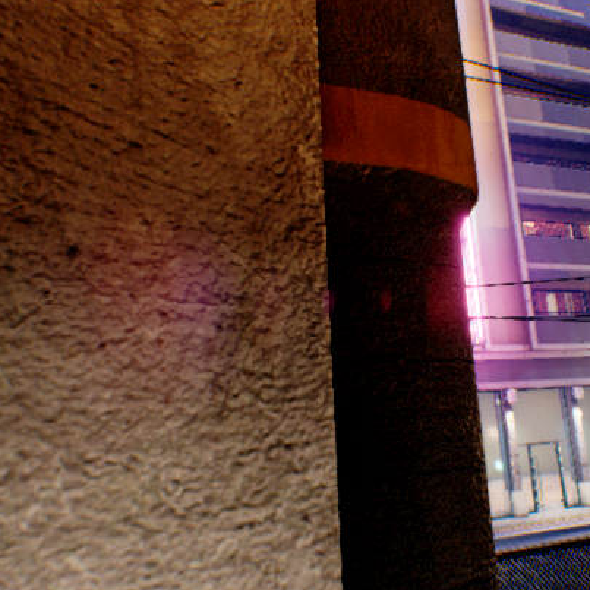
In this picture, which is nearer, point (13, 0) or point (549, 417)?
point (13, 0)

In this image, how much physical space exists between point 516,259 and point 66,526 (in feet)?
59.8

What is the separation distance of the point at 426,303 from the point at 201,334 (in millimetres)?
941

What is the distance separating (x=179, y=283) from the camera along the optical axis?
126cm

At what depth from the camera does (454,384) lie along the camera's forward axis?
175 cm

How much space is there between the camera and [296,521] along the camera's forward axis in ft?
3.80

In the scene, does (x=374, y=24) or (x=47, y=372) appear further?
(x=374, y=24)

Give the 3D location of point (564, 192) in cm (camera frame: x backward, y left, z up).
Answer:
(-1800, -1113, 424)

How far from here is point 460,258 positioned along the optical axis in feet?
6.48

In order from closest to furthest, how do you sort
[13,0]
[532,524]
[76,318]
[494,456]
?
[76,318], [13,0], [532,524], [494,456]

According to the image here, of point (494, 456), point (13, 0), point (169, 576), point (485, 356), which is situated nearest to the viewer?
point (169, 576)

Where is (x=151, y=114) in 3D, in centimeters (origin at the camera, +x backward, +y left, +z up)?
(-136, 38, 49)

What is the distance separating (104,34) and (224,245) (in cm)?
68

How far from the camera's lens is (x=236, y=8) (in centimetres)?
149

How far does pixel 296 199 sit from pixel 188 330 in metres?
0.47

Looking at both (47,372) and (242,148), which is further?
(242,148)

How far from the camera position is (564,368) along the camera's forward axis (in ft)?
53.4

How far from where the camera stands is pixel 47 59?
1.35m

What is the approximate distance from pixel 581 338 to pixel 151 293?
62.5 ft

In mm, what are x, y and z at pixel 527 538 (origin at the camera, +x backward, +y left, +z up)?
(-12838, -6855, -7161)

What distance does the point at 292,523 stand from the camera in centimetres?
115

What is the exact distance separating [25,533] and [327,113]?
62.6 inches

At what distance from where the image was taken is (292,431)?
1.21 m
